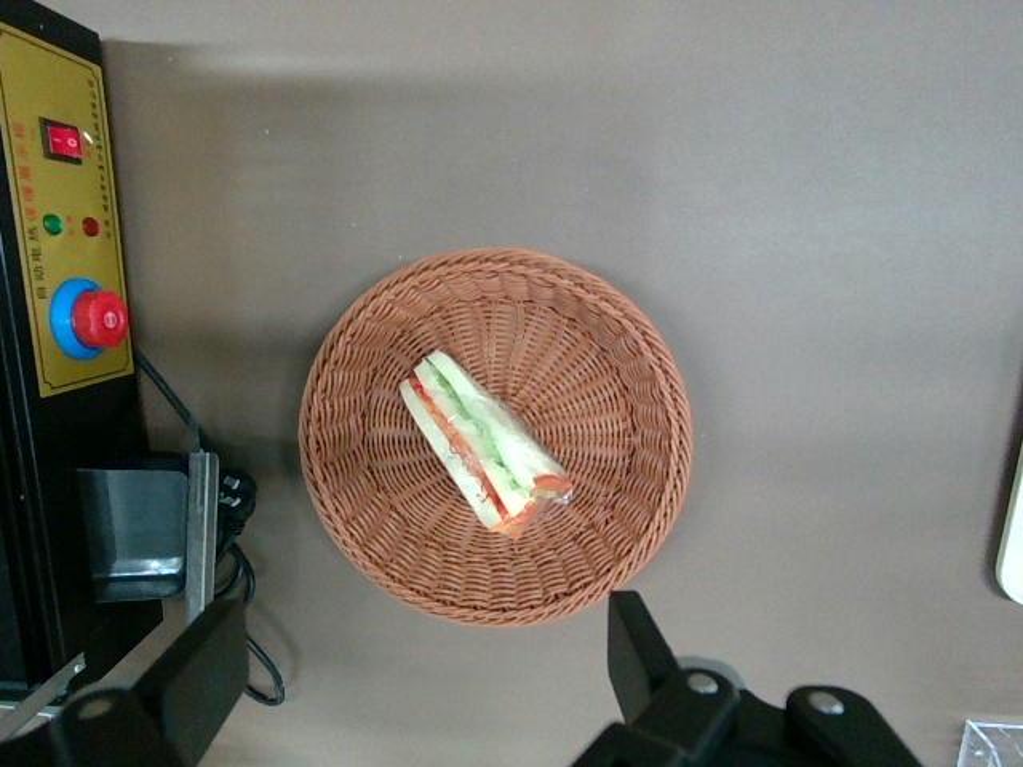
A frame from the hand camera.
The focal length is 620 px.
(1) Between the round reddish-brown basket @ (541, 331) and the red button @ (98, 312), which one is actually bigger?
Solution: the round reddish-brown basket
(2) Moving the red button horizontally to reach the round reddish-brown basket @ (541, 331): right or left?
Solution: right
